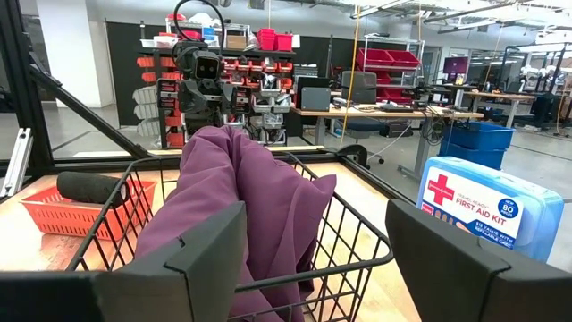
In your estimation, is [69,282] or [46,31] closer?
[69,282]

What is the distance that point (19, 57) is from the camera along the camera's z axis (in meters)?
0.57

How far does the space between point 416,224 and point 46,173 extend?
79.6 cm

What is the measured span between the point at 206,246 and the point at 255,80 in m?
2.33

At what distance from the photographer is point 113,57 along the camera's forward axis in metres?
3.75

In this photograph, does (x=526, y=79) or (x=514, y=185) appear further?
(x=526, y=79)

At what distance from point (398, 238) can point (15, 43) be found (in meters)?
0.78

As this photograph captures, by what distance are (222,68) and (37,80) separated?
0.38 meters

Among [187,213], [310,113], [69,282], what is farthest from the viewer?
[310,113]

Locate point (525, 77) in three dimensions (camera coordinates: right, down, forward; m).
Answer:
(4.129, -1.488, 4.970)

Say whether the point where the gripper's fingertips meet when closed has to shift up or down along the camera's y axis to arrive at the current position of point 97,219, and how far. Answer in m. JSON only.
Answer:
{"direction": "down", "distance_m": 0.041}

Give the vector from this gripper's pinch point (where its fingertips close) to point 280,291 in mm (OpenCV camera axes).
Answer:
(-16, 84, 123)

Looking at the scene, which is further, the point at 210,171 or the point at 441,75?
the point at 441,75

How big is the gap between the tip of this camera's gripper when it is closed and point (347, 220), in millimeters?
406

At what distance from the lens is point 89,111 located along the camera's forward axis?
2.085 ft

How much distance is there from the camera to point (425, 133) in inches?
114.19

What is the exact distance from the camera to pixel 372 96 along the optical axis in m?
3.32

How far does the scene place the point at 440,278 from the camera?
7.4 centimetres

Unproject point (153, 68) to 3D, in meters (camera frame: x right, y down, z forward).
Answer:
(-1.165, -0.822, 2.501)

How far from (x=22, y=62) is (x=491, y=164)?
3.44 m

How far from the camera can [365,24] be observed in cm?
508.1

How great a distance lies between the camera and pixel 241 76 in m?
2.24

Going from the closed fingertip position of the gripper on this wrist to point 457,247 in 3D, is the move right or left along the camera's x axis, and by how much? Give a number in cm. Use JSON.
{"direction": "right", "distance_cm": 3.0}

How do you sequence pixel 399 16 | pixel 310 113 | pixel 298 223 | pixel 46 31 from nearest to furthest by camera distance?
1. pixel 298 223
2. pixel 310 113
3. pixel 46 31
4. pixel 399 16

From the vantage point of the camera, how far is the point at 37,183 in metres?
0.59

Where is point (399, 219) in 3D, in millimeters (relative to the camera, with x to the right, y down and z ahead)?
(37, 18, 94)

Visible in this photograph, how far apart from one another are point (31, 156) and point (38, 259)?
0.36 meters
